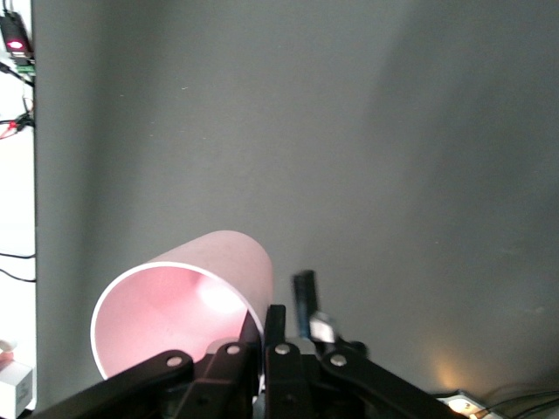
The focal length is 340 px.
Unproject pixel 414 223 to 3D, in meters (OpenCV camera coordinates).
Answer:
(0.222, 0.022, 0.564)

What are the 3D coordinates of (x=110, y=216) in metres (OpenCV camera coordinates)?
(-0.330, 0.012, 0.648)

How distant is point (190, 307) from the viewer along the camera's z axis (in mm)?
198

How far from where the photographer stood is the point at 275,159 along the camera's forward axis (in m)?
0.552

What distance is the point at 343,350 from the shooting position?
4.54 inches

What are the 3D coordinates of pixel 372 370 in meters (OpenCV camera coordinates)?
(0.028, 0.050, 0.105)

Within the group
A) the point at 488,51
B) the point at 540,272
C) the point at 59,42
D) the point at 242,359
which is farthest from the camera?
the point at 540,272

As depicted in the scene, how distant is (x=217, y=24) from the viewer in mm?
480

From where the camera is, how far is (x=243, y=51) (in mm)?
491

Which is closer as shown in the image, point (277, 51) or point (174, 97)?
point (277, 51)

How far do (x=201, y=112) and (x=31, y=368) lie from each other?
0.866 m

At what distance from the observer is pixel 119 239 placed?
0.668 metres

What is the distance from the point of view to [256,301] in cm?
14.0

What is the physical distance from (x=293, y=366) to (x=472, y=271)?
0.581 meters

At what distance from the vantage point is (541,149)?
48.9 cm

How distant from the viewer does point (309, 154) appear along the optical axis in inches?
21.27

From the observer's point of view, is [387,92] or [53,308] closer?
[387,92]

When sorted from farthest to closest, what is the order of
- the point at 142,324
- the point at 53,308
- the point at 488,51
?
the point at 53,308 > the point at 488,51 > the point at 142,324

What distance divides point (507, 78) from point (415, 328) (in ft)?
1.501

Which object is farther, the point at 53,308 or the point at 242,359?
the point at 53,308

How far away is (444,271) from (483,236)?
0.088 meters

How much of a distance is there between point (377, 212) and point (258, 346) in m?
0.465

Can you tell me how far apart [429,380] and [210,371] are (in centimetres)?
75.4
